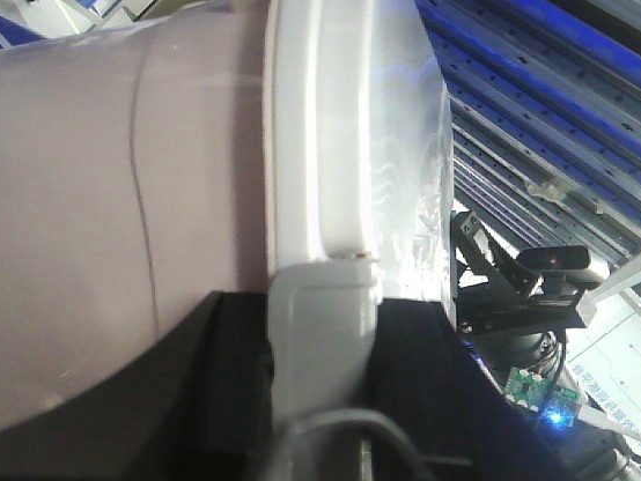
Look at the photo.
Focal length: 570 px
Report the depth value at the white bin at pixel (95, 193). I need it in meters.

0.155 meters

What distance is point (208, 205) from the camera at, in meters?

0.118 meters

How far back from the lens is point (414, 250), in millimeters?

187 millimeters

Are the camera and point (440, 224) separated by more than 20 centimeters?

Yep

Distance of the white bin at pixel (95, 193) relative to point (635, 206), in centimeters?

68.9 centimeters

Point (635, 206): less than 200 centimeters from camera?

Yep

